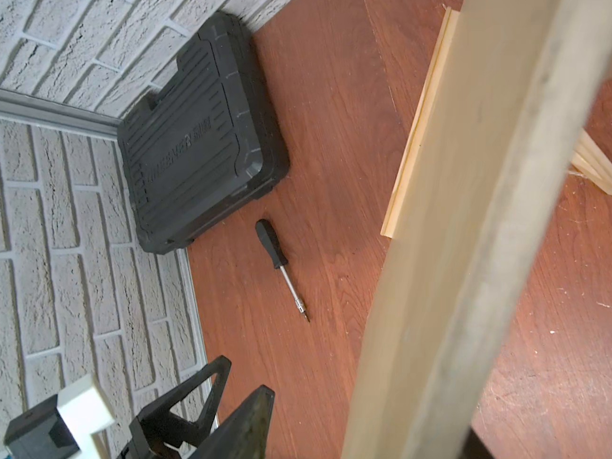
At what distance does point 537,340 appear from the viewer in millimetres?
324

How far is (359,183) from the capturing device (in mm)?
462

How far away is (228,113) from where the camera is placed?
20.39 inches

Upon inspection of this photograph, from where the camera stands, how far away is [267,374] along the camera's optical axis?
1.862 feet

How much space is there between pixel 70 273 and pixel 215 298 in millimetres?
268

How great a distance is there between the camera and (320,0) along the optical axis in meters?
0.509

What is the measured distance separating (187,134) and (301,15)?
26.8cm

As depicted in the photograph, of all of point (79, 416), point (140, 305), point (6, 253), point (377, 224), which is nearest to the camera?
point (79, 416)

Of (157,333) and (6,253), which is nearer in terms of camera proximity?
(6,253)

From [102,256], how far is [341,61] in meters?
0.595

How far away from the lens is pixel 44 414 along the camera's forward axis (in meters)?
0.248

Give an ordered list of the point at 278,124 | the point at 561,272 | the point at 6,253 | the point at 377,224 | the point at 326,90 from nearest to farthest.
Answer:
the point at 561,272
the point at 377,224
the point at 326,90
the point at 278,124
the point at 6,253

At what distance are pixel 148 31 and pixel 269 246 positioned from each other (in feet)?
1.256

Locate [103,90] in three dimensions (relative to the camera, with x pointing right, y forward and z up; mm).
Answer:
(-373, 655, 243)

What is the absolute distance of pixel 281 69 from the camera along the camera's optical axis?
0.554 m

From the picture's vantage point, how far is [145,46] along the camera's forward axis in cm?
58.5

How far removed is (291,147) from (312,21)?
19.2 cm

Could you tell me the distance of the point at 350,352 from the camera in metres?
0.468

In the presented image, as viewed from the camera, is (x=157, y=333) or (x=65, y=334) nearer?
(x=65, y=334)

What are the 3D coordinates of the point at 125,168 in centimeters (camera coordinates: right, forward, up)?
(-36.2, 71.3, 11.7)

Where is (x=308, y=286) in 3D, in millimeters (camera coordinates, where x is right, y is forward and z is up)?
(7, 516, -86)

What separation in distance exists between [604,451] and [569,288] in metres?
0.157
